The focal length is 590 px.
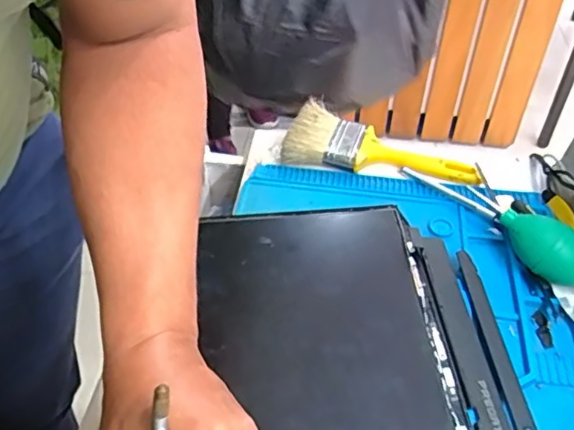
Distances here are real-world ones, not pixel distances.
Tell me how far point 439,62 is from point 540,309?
4.788 feet

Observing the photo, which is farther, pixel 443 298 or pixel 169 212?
pixel 443 298

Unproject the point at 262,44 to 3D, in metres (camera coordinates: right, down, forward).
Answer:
(-0.041, -0.296, 1.015)

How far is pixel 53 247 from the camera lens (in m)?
0.568

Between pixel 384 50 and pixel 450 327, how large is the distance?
73.3 centimetres

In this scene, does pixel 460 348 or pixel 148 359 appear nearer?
pixel 148 359

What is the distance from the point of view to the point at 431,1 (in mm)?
1199

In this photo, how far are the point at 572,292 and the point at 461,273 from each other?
9.8 cm

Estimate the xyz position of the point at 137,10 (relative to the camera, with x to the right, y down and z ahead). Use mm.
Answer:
(-97, -136, 392)

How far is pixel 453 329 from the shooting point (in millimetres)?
489

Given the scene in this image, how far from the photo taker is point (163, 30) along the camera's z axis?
391mm

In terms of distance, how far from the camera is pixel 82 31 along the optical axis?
405 millimetres

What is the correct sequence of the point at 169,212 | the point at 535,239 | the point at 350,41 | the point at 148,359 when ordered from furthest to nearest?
the point at 350,41
the point at 535,239
the point at 169,212
the point at 148,359

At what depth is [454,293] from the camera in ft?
1.703

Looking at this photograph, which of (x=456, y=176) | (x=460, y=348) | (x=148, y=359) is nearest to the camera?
(x=148, y=359)

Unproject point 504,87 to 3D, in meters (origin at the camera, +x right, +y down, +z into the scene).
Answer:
(0.725, -0.426, 1.902)

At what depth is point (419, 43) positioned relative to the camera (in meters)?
1.219

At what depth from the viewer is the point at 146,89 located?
1.296 feet

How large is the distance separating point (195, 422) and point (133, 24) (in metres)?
0.254

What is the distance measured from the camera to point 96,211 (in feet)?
1.290

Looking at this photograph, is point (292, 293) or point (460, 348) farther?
point (292, 293)

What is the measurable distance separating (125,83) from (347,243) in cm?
27.0
